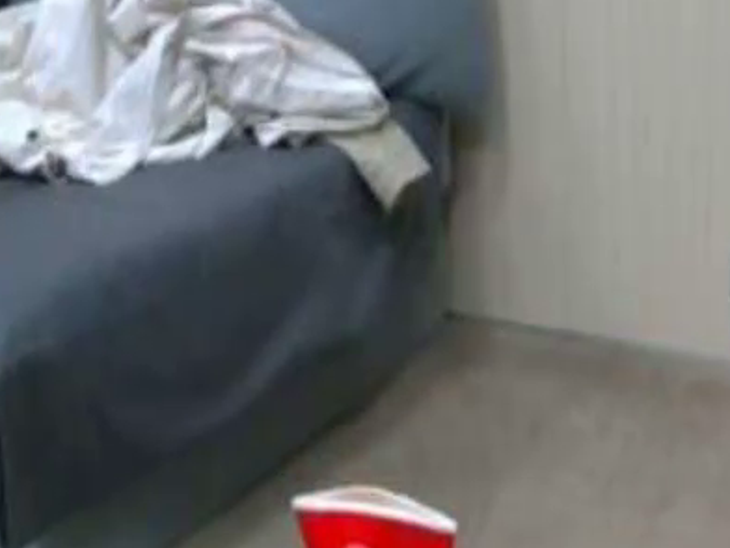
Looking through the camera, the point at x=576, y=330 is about 1.3 meters away.
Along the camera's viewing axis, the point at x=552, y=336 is 1.3 meters out.
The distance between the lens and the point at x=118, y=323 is 0.8 meters.
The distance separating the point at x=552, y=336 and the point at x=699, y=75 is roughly 0.3 meters.
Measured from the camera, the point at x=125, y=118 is 1.1 meters away.
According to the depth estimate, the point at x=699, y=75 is 1.1 meters from the camera.
